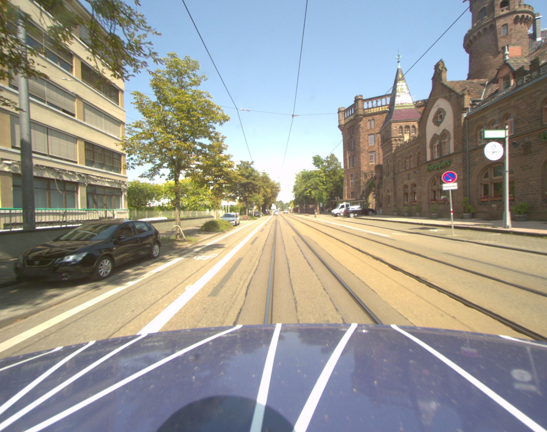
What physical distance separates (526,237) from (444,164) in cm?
1102

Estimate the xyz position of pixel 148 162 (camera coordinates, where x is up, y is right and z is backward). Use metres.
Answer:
(2.98, -6.96, -12.61)

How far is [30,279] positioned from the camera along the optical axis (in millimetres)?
4787

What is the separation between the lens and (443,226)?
575 inches

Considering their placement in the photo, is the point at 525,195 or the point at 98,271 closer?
the point at 98,271

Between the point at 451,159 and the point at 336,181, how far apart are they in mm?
59346

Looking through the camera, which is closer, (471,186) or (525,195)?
(525,195)

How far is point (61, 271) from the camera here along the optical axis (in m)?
5.01

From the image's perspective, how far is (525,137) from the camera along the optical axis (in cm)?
1273

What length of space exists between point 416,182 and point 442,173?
431 cm

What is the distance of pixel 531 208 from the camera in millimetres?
12587

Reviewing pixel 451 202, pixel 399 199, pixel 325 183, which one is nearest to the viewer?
pixel 451 202

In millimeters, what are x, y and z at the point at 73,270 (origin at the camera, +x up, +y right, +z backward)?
(-1192, -4375, -5050)

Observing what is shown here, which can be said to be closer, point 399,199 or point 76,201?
point 76,201

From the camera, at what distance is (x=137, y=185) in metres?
43.8

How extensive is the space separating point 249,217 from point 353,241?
1090 inches

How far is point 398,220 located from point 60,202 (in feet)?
101

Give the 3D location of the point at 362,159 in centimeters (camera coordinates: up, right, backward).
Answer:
(1120, 1757, -4331)

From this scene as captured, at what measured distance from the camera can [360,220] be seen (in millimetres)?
27782

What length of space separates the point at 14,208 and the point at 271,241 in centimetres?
1888

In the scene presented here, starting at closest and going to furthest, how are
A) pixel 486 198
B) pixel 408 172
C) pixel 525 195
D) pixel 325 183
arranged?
pixel 525 195 < pixel 486 198 < pixel 408 172 < pixel 325 183

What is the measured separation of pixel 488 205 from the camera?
49.8 feet

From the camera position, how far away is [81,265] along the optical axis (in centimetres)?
515
